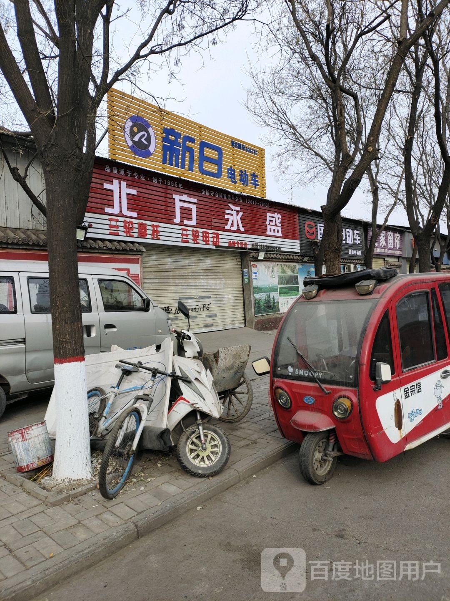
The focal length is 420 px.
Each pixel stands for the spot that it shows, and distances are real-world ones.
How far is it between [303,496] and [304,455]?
1.19 feet

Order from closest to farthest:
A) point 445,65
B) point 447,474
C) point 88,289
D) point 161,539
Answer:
point 161,539 < point 447,474 < point 88,289 < point 445,65

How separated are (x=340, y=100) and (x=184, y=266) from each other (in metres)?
6.17

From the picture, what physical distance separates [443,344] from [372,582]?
2738 millimetres

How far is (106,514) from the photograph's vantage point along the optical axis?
3375mm

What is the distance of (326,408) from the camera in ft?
12.8

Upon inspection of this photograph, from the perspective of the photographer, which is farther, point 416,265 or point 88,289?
point 416,265

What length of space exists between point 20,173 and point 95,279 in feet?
11.9

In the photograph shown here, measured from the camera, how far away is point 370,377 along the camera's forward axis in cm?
369

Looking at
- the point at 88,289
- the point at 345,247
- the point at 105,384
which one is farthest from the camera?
the point at 345,247

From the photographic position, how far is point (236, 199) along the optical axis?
45.7ft

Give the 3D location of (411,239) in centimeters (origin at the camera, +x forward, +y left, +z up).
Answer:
(2562, -1129, 368)

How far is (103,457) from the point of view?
337 centimetres

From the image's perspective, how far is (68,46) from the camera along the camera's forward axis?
4.01 metres

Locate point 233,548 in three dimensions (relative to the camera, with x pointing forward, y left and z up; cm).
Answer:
(304, -6, -178)

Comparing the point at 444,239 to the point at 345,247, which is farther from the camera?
the point at 444,239

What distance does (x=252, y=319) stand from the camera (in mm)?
14695

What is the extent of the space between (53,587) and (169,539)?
845 mm

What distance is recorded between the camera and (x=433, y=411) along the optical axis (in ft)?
14.1

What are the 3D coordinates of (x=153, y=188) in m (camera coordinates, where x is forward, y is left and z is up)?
(11.34, 1.93, 2.99)

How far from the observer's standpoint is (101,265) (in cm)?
1006

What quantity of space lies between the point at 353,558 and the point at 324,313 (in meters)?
2.18

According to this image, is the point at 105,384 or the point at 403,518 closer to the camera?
the point at 403,518
